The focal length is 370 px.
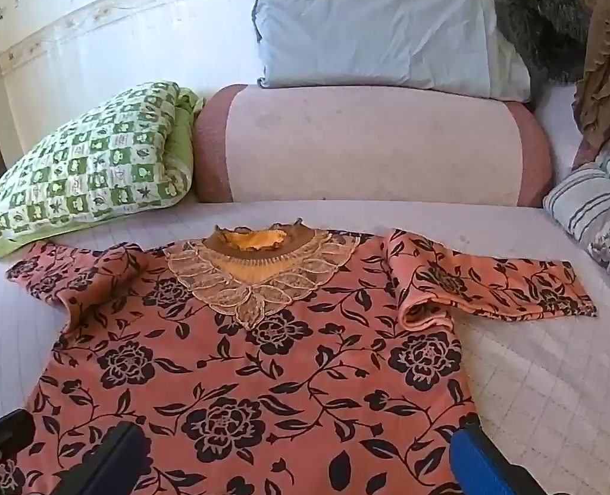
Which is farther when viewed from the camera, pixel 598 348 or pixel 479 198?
pixel 479 198

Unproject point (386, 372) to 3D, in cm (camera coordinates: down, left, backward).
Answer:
(12.3, -8.2, -34.3)

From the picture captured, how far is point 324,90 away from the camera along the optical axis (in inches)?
29.63

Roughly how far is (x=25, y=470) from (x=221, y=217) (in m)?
0.529

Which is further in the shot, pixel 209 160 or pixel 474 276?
pixel 209 160

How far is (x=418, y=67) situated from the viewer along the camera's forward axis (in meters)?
0.738

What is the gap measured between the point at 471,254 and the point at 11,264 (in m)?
0.877

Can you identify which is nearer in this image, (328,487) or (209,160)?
(328,487)

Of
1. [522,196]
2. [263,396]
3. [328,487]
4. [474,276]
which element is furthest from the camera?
[522,196]

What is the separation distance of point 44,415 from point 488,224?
2.461 feet

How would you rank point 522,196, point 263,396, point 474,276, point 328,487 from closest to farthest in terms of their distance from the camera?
point 328,487
point 263,396
point 474,276
point 522,196

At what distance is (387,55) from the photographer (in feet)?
2.425

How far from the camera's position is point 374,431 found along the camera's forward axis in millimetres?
281

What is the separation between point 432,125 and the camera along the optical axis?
2.363 feet

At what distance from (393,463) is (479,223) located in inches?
20.35

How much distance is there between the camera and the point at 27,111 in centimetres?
102.9

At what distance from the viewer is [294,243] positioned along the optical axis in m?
0.554

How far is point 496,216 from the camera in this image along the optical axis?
67.3cm

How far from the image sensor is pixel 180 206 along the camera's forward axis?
0.730 m

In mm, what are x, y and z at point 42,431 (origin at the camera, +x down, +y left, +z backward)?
(177, 272, -270)

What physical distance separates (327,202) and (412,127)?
248 mm

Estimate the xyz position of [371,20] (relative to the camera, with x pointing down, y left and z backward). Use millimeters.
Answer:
(-527, -153, -713)

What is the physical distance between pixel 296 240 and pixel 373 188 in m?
0.259
